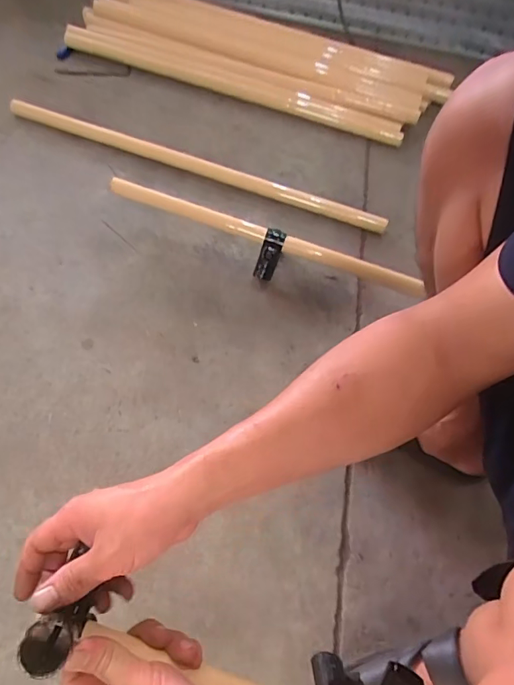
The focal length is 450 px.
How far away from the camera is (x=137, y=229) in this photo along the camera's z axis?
794mm

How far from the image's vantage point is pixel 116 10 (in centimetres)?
113.0

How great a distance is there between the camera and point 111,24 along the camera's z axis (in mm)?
1122

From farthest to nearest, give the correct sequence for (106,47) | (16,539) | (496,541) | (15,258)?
(106,47), (15,258), (496,541), (16,539)

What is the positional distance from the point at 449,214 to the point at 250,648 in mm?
499

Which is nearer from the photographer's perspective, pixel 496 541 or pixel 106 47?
pixel 496 541

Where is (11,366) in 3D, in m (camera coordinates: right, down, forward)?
(-0.367, 0.039, 0.638)

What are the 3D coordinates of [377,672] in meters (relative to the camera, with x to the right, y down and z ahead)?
(0.130, 0.364, 0.487)

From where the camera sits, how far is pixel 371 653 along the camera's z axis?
51.3 cm

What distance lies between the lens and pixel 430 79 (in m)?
1.087

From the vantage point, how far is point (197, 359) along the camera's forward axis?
695 millimetres

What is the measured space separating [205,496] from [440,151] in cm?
33.5

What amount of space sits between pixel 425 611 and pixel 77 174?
90.6cm

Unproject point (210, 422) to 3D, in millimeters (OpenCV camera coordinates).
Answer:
(-71, 120, 652)

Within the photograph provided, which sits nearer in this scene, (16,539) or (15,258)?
(16,539)

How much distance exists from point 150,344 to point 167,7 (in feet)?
3.082

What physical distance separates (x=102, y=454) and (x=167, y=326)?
8.76 inches

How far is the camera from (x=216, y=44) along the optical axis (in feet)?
3.521

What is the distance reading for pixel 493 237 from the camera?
390 millimetres

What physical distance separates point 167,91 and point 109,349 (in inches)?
25.11

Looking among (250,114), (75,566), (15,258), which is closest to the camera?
(75,566)

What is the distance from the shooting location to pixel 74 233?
30.71 inches

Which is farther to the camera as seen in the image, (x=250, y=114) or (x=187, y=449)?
(x=250, y=114)
